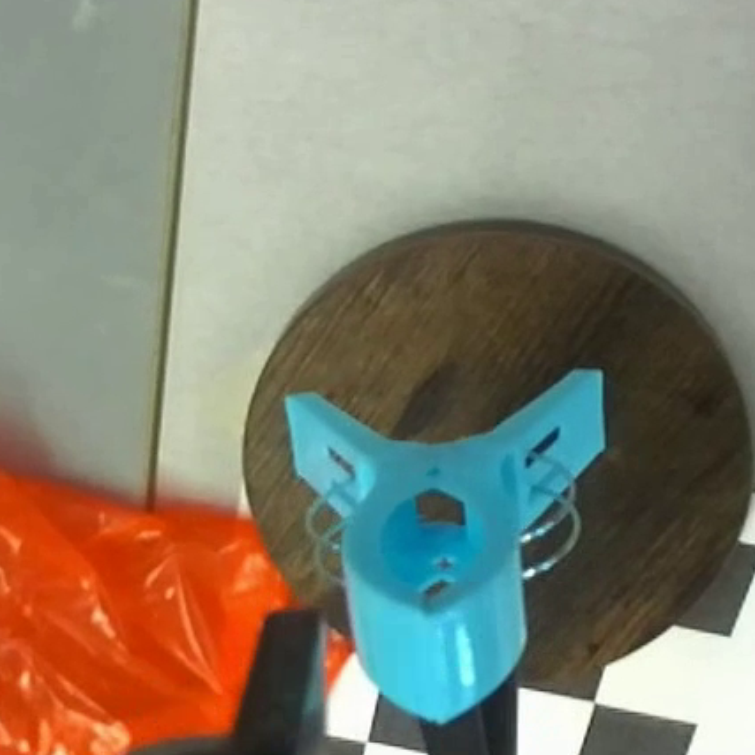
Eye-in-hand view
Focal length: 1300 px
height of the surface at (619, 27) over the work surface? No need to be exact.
About 0 cm
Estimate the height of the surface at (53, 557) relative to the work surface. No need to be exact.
About 2 cm
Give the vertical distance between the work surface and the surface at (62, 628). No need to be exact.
About 2 cm
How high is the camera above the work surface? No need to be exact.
About 39 cm
